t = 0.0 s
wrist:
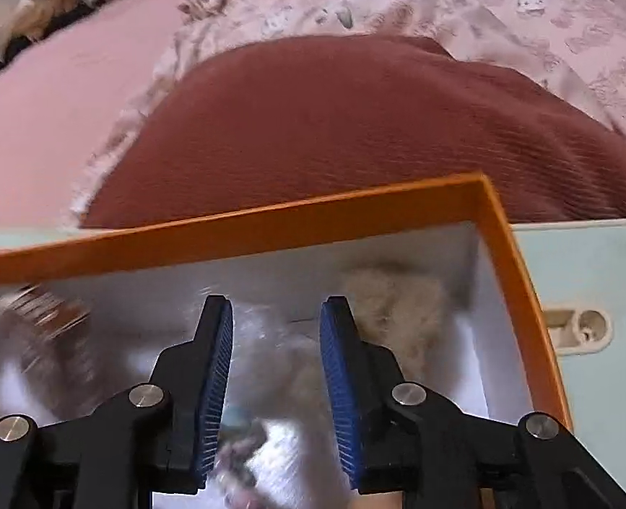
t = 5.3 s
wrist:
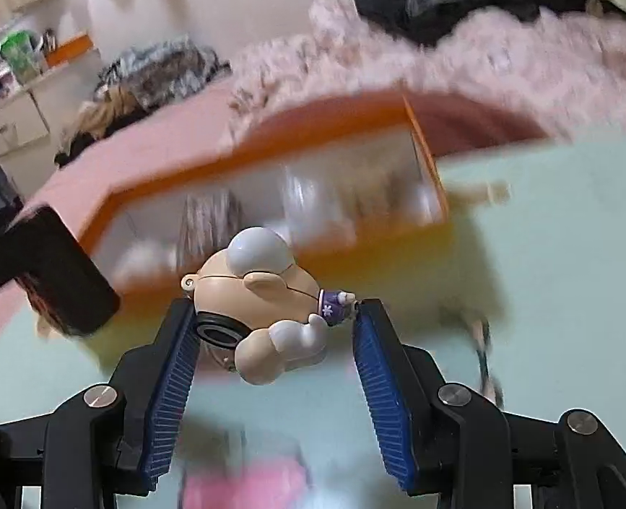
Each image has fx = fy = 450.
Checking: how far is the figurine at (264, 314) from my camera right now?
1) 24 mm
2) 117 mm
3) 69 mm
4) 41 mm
2
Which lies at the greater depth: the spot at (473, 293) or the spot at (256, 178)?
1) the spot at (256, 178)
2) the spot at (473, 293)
1
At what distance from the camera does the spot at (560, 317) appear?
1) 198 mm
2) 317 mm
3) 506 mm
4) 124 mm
1
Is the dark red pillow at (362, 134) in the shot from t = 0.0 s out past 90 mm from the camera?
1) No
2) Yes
2
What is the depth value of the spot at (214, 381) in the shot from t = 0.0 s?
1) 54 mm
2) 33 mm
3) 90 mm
3
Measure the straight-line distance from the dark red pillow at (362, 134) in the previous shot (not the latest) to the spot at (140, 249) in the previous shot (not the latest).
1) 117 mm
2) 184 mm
1
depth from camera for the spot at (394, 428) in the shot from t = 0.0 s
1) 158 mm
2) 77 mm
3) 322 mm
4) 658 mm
2
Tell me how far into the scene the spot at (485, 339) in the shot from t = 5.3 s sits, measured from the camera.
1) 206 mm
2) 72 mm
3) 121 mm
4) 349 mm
1
